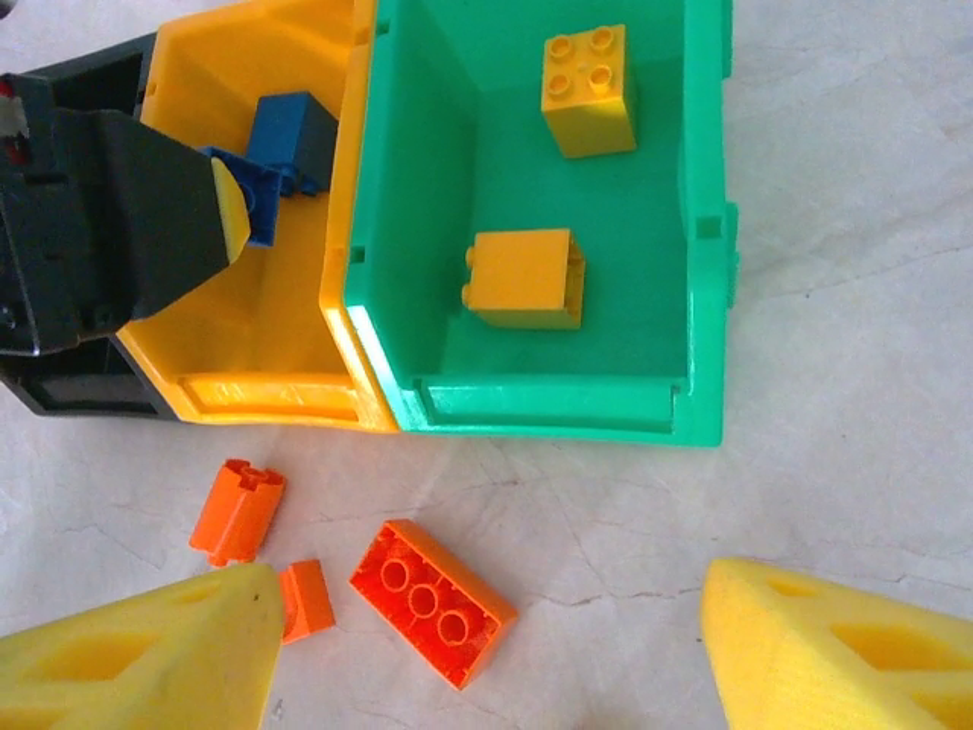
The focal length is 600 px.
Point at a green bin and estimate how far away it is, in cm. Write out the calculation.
Position in the image: (532, 403)
Edges: (354, 222), (736, 222)
Apparent size = 736 - 354 = 382 px
Physical size: about 12.2 cm
Distance = focal length * physical size / apparent size = 600 * 12.2 / 382 = 19.2 cm
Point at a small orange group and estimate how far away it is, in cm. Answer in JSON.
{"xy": [434, 599], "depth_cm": 24.2}
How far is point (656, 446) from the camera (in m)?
0.23
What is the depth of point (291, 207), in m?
0.32
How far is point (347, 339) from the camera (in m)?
0.21
